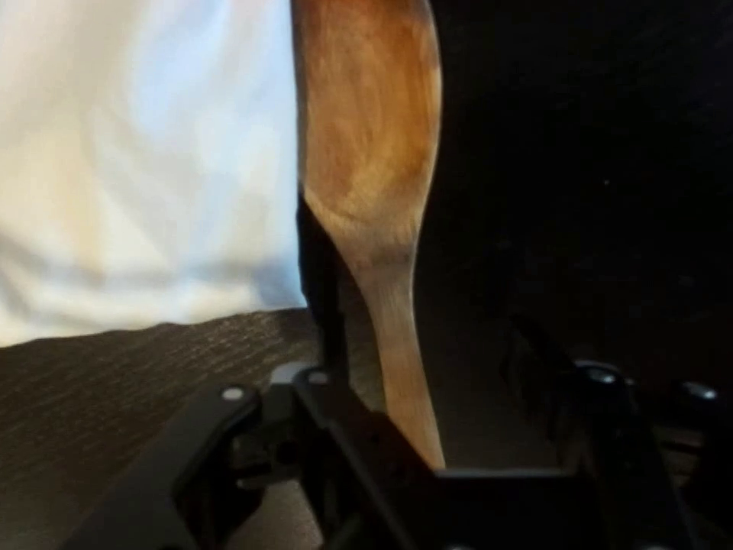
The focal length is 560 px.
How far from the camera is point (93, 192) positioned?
126mm

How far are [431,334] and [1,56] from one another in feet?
0.445

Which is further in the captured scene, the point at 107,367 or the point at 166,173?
the point at 107,367

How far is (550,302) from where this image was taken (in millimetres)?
181

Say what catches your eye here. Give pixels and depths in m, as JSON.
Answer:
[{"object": "brown spoon", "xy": [369, 114], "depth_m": 0.150}]

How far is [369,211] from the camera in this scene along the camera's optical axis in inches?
6.27

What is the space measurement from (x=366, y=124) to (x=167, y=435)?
93 millimetres

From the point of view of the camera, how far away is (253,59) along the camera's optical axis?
128 millimetres

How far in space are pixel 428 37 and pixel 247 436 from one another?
0.106 m

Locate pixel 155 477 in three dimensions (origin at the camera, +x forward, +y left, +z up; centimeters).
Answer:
(9.0, 3.5, -3.3)

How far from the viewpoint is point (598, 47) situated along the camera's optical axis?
0.155 meters

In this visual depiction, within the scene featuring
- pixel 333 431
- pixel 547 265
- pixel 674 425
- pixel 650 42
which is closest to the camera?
pixel 333 431

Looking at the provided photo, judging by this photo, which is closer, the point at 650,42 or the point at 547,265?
the point at 650,42

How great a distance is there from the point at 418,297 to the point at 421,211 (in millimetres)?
29

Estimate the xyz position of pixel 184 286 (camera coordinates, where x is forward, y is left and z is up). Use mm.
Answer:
(141, 47, -3)

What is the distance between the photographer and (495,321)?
0.182 metres

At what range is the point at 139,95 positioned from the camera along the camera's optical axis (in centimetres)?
12.0

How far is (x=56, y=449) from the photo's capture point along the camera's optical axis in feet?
0.594
